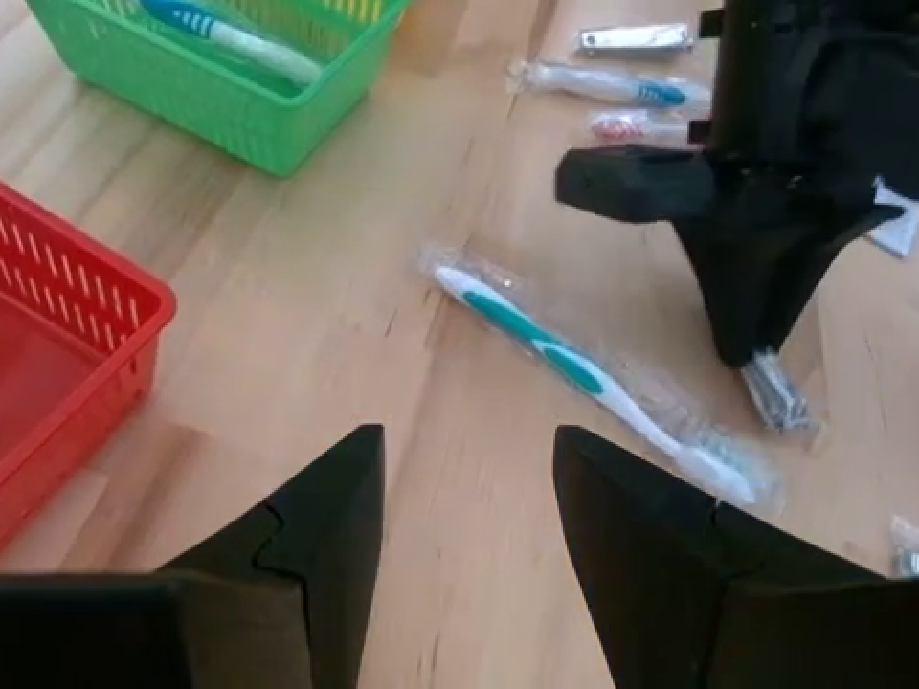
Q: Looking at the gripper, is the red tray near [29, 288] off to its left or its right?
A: left
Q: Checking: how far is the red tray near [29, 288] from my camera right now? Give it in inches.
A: 8.9
